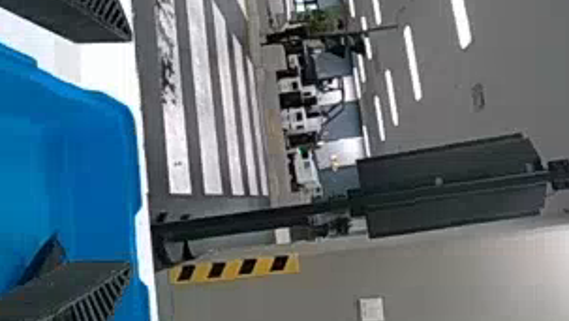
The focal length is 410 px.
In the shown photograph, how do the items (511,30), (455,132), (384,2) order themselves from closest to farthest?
(511,30) → (455,132) → (384,2)

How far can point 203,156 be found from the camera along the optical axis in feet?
11.486

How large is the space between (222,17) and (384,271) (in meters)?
3.790

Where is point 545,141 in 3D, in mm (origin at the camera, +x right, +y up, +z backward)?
(2015, 146, -3154)

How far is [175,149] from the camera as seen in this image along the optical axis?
285.9 cm

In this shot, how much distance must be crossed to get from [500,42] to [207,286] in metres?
3.233

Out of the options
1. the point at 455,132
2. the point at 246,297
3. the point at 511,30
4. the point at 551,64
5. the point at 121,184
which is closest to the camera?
the point at 121,184

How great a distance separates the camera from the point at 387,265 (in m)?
2.313

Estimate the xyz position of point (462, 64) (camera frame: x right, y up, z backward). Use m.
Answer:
(2.038, 1.097, -4.644)

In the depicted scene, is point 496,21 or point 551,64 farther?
point 496,21

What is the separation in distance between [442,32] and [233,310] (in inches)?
172.78

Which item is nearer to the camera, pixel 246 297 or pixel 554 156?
pixel 246 297

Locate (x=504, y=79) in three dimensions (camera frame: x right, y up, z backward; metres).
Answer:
(1.993, 0.735, -3.691)

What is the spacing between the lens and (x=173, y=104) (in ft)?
9.633

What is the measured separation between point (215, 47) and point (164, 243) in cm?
260.0

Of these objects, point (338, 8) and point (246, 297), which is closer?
point (246, 297)

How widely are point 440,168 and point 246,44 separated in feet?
17.787

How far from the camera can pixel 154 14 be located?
2801 millimetres

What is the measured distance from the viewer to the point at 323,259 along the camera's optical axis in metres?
2.361

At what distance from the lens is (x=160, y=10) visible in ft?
9.528

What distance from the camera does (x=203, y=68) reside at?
3.830 m

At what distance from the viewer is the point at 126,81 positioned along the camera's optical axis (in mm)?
630

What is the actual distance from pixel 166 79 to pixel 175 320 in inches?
62.68
